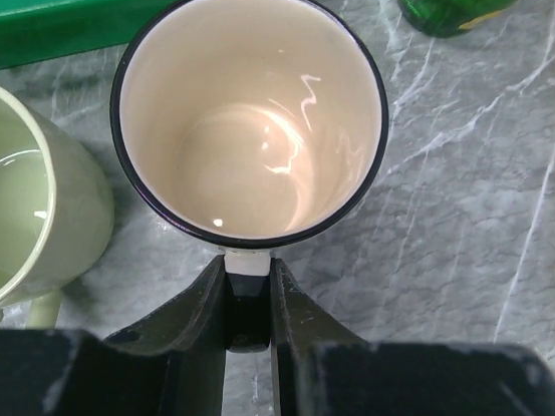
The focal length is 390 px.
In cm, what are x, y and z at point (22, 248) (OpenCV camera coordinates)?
(-13.9, 2.2, 20.8)

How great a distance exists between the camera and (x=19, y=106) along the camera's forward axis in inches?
5.12

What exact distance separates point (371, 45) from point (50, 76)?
190 mm

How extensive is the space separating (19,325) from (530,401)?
239mm

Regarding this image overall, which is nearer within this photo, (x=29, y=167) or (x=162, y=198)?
(x=162, y=198)

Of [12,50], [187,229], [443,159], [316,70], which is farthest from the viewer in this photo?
[443,159]

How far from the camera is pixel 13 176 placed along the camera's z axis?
211 millimetres

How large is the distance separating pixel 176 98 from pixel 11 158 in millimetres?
122

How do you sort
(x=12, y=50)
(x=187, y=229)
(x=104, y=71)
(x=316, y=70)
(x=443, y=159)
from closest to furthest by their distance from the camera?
(x=187, y=229)
(x=316, y=70)
(x=12, y=50)
(x=104, y=71)
(x=443, y=159)

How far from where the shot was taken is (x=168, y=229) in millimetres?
219

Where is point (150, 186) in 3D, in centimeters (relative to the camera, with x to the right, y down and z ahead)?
(-3.9, -0.6, 11.8)

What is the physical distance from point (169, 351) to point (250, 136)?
0.150 meters

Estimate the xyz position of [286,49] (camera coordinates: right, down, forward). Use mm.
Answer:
(3, -59, 149)

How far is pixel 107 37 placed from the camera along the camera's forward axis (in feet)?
0.698

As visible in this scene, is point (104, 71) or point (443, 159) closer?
point (104, 71)

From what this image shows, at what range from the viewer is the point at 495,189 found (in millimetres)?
247

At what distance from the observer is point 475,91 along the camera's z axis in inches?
9.90

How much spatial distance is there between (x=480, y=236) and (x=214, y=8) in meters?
0.201

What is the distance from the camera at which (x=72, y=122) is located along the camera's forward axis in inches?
8.58

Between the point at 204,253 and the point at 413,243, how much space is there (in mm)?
124

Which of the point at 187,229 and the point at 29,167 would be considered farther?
the point at 29,167

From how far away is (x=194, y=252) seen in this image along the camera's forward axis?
219mm

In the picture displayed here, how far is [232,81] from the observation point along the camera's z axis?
0.170m
